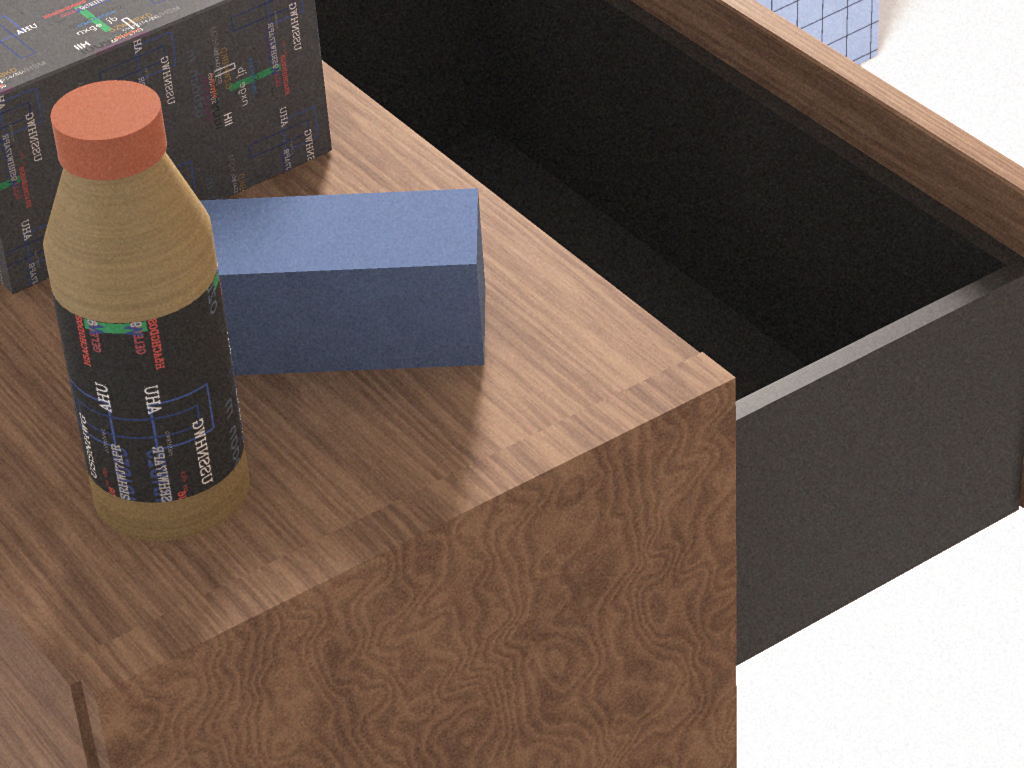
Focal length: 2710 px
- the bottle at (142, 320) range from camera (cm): 75.3
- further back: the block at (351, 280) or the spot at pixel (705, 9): spot at pixel (705, 9)
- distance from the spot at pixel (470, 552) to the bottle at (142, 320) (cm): 12.9
